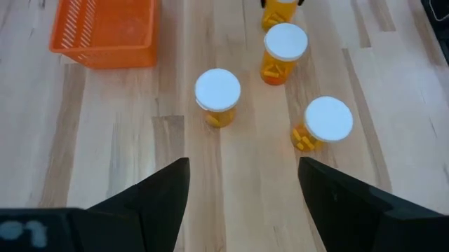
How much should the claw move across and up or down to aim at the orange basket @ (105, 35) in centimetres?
18.1 cm to the left, 7.0 cm up
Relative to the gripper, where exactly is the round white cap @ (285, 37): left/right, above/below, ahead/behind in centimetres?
5.3 cm to the right, 6.4 cm up, 16.5 cm forward
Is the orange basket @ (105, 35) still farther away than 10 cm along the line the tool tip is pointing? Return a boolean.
true
